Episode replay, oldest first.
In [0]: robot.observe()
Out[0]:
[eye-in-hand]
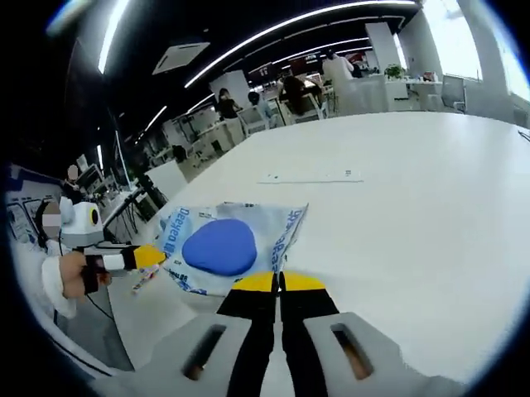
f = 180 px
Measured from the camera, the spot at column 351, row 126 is 0.63 m away.
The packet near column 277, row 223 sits 0.19 m from the camera.
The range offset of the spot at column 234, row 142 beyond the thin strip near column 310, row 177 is 3.34 m.
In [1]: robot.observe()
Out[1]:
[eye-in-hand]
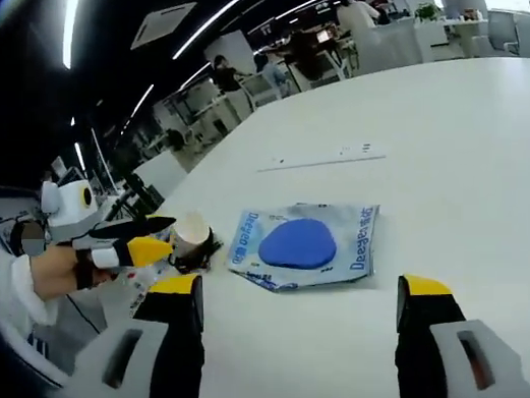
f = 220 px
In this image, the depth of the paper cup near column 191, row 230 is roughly 0.35 m.
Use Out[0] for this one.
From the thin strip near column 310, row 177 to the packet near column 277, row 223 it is 0.27 m.
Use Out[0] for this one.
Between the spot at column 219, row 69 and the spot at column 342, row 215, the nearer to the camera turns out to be the spot at column 342, row 215.
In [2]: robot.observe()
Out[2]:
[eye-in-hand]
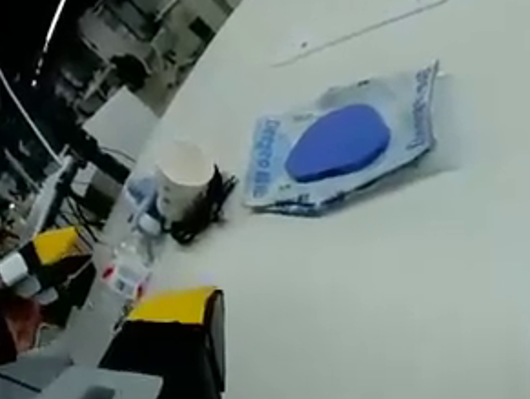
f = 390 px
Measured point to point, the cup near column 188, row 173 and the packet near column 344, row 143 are 0.19 m apart.
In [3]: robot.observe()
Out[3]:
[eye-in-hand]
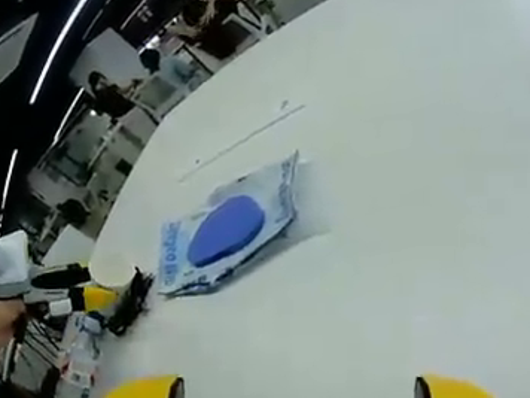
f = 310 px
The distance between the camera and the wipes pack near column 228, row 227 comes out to 0.34 m.
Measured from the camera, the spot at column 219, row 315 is 0.28 m away.
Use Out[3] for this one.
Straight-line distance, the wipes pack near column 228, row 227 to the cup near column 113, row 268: 0.20 m.
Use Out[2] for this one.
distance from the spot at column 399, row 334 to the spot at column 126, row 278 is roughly 0.38 m
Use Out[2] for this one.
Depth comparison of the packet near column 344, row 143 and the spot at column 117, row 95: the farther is the spot at column 117, row 95.
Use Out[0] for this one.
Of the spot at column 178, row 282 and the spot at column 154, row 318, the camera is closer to the spot at column 178, row 282.
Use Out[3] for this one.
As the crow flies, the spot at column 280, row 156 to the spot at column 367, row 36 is 0.27 m.
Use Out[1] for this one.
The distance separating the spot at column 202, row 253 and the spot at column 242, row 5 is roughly 5.52 m.
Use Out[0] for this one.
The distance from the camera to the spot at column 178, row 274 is 0.17 m.
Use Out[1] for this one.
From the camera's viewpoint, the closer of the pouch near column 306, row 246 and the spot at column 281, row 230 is the pouch near column 306, row 246.
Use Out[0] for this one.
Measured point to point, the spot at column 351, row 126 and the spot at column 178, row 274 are 0.73 m apart.
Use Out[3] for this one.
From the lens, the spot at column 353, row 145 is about 0.30 m away.
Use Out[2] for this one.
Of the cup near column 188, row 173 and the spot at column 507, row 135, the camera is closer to the spot at column 507, row 135.
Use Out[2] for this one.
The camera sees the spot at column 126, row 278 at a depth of 0.49 m.
